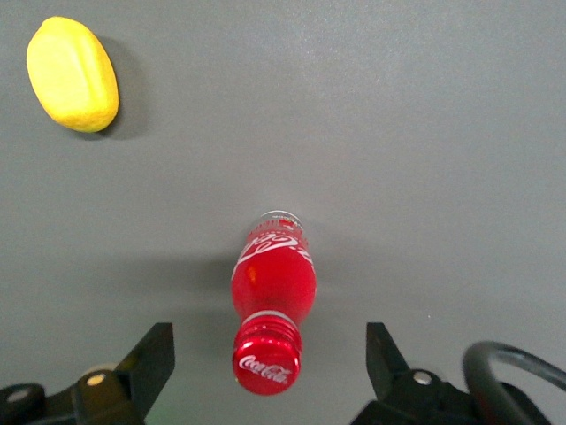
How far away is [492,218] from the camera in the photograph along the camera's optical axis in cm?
30.8

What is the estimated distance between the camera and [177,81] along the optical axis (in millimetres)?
279

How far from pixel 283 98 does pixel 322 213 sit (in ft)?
0.341

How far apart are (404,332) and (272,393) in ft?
0.767

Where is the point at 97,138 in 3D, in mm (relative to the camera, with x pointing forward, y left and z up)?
(287, 161, 63)

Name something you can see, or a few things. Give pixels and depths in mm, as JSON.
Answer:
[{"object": "red coke bottle", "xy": [272, 297], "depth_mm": 162}]

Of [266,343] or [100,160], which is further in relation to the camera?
[100,160]

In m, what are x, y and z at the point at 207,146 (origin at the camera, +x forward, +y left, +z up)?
(0.290, 0.068, 0.056)

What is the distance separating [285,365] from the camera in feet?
0.423

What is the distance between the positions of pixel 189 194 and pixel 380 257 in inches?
7.12

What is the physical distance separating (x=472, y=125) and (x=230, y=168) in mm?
212

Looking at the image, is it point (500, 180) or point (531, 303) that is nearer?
point (500, 180)

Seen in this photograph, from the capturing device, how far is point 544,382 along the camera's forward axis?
1.123 feet

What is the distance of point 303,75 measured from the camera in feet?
0.921

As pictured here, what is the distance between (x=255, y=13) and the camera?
10.65 inches

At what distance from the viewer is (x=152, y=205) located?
0.299 m

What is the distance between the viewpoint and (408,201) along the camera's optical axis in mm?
303

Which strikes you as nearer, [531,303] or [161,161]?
[161,161]
